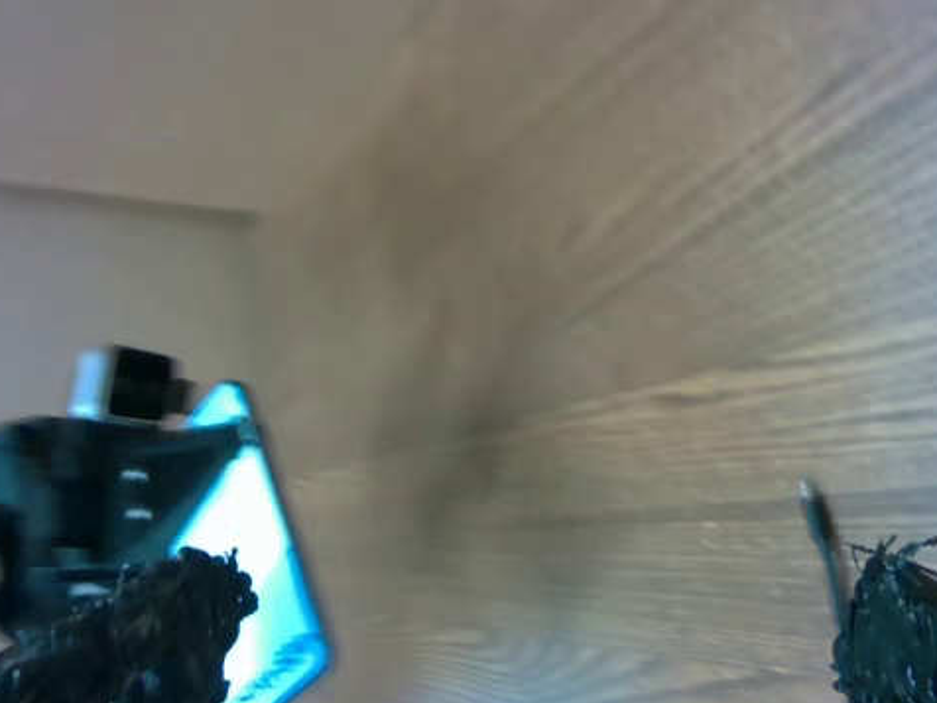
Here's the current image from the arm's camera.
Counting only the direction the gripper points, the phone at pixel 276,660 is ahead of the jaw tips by 11 cm.
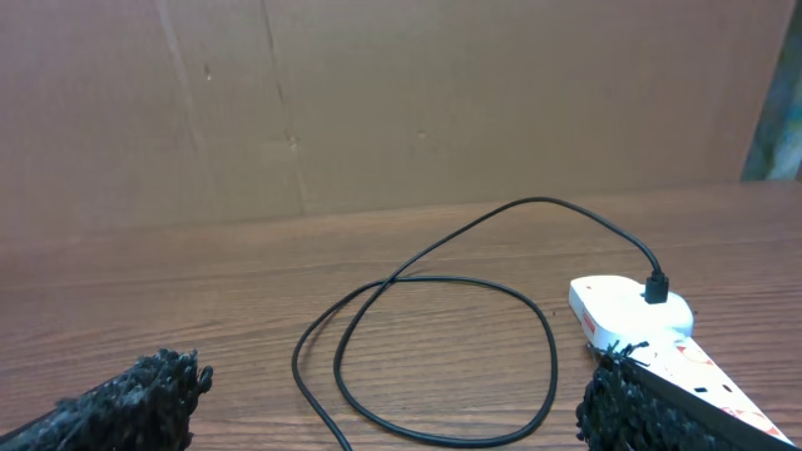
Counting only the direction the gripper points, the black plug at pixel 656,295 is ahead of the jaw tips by 17 cm.
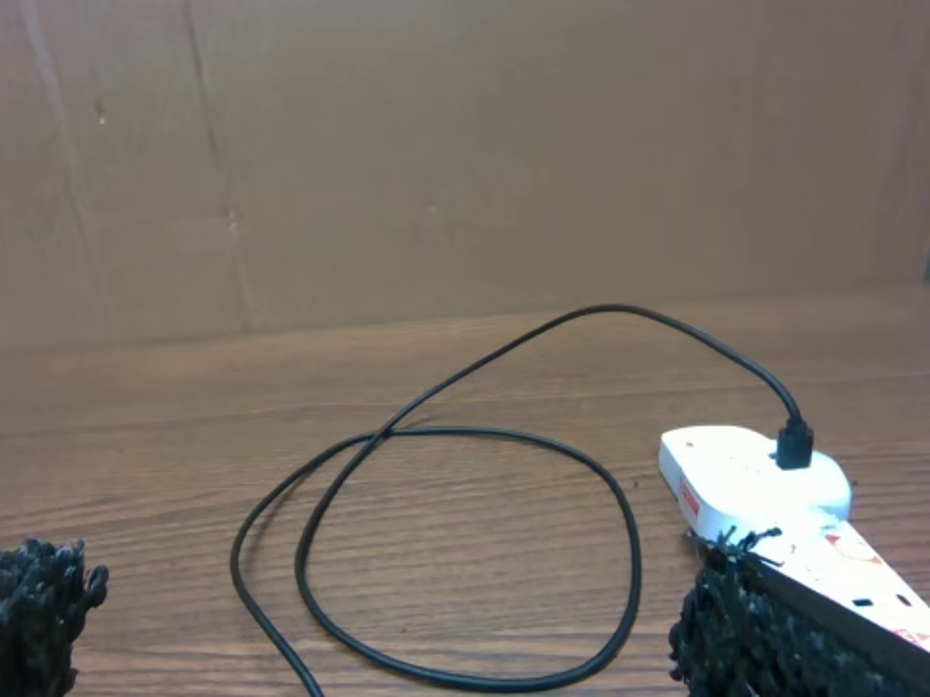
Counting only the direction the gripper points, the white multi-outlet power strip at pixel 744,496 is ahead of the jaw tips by 16 cm.
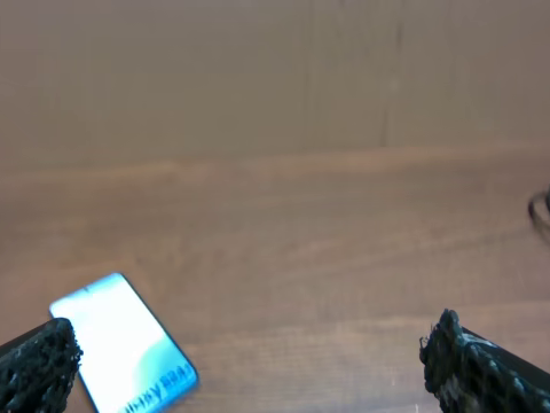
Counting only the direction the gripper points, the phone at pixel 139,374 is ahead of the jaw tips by 13 cm.
